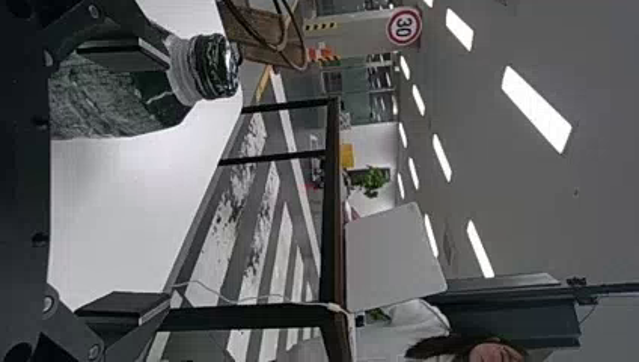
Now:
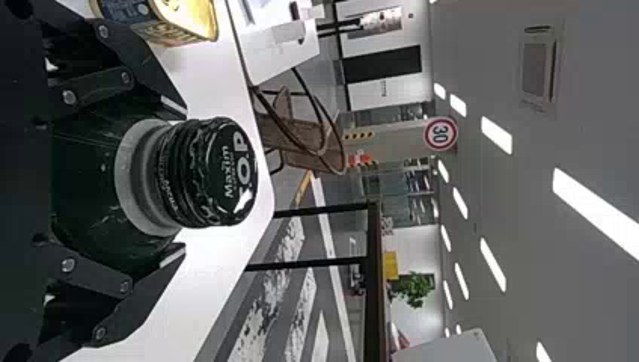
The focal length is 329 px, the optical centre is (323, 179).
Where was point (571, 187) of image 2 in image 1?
[518, 85]
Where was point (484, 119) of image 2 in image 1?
[449, 12]
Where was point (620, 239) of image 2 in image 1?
[547, 132]
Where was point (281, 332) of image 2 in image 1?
[249, 220]
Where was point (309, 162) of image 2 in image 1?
[269, 56]
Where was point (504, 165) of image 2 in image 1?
[462, 62]
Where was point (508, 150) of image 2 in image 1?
[468, 46]
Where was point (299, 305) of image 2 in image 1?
[264, 197]
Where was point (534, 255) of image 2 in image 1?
[477, 149]
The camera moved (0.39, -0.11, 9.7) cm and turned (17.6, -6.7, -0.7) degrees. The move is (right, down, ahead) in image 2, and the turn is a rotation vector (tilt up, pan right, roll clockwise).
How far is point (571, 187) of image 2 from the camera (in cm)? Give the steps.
Same point in image 1: (518, 85)
Lens distortion: small
Corrected for the turn = (518, 85) rotated by (-17.6, 6.7, 0.7) degrees = (566, 188)
Disparity in x = 566 - 571 = -5 px, too small to triangulate
Estimated depth ≈ 301.3 cm
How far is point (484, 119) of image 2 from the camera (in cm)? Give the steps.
Same point in image 1: (449, 12)
Lens distortion: small
Corrected for the turn = (449, 12) rotated by (-17.6, 6.7, 0.7) degrees = (482, 122)
Disparity in y = 122 - 119 = 3 px, too small to triangulate
Estimated depth ≈ 536.4 cm
